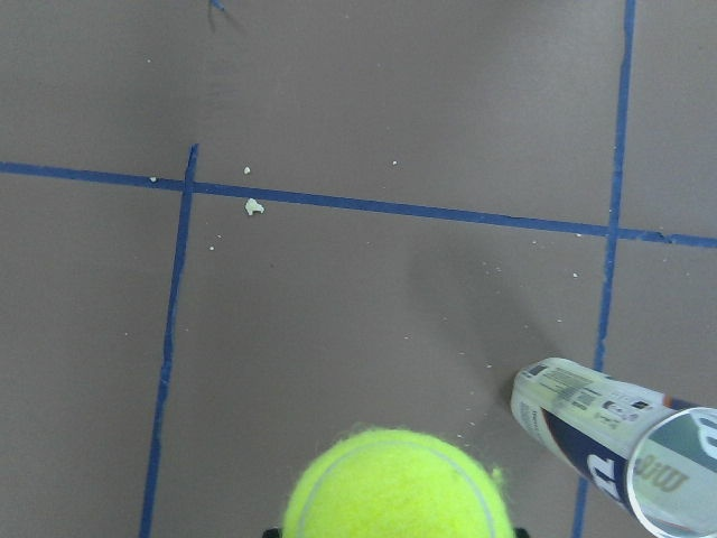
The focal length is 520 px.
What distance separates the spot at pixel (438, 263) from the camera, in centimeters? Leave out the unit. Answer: 48.4
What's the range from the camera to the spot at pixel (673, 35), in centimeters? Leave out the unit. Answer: 49.4
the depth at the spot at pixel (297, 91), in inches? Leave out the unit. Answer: 18.9
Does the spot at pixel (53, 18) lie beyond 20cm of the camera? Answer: yep
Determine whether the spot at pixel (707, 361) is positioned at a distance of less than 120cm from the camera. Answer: yep
